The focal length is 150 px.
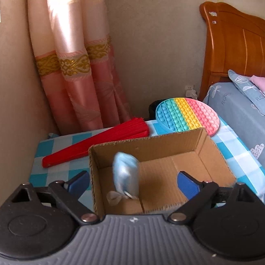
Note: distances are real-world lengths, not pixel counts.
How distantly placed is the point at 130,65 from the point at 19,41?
77.0 cm

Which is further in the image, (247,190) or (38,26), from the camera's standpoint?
(38,26)

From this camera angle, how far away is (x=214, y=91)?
89.6 centimetres

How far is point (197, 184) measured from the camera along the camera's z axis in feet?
0.342

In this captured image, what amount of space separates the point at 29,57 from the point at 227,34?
114.4 cm

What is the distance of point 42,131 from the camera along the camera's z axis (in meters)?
0.417

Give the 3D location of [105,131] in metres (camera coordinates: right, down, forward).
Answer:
(-0.067, -0.003, 0.377)

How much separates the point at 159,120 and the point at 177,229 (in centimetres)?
37.2

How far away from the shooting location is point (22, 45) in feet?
0.952

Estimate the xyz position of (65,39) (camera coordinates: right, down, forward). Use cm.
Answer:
(-16.5, -22.7, 29.4)

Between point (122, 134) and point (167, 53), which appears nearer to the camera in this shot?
point (122, 134)

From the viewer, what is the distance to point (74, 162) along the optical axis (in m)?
0.330

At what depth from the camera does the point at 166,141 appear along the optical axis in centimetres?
28.9

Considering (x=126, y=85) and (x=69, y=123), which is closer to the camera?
(x=69, y=123)

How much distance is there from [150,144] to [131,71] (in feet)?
2.708

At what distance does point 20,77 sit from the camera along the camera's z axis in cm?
30.1

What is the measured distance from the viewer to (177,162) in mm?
306
